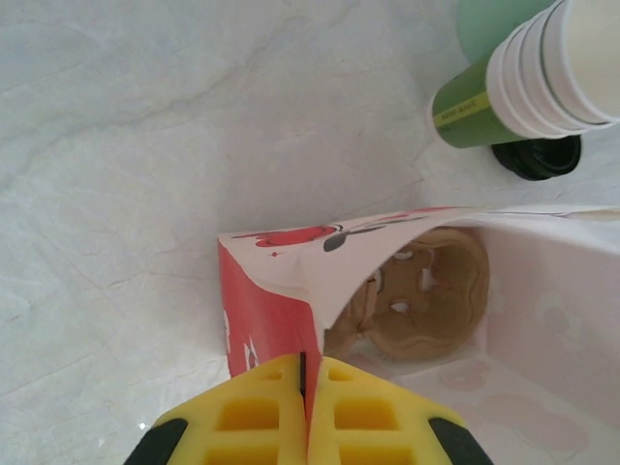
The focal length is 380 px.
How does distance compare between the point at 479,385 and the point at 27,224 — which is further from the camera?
the point at 27,224

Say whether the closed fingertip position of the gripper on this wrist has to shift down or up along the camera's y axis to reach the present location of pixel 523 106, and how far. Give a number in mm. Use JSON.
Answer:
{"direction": "up", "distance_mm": 121}

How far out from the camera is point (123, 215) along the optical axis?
0.297 metres

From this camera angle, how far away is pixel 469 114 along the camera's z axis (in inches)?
11.98

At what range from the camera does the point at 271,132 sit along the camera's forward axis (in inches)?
12.93

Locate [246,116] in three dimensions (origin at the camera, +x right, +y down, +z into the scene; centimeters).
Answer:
(-4.9, -9.9, 32.3)

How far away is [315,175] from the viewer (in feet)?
1.114

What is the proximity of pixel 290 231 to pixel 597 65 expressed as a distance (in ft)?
0.748

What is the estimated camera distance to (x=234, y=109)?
32.0cm

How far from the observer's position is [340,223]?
13.48 inches

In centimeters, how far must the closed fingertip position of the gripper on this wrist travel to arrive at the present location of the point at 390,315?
23.3

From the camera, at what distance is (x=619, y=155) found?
1.443ft

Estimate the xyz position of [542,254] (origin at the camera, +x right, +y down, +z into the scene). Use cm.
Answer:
(15.9, 1.4, 25.2)

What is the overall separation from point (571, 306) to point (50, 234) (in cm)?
36.3

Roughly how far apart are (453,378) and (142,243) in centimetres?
25.1

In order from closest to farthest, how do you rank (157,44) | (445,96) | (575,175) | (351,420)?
(351,420) → (157,44) → (445,96) → (575,175)

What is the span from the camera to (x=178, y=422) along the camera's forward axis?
63 millimetres

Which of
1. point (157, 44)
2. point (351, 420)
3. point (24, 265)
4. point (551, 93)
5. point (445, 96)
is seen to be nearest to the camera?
point (351, 420)

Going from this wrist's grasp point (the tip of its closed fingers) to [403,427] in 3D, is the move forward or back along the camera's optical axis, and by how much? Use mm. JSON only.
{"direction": "back", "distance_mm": 31}

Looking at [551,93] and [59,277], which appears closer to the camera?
[551,93]

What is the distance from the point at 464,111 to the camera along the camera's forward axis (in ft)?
1.011

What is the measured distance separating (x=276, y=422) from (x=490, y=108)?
28.4 centimetres

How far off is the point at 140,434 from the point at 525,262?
32.0 centimetres

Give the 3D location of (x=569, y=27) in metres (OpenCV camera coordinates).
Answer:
(0.152, -0.118, 0.216)

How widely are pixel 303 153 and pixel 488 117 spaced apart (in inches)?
5.91

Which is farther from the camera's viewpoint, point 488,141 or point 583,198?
point 583,198

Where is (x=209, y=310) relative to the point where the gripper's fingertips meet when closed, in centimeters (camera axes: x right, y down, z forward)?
(-7.9, 2.8, 22.2)
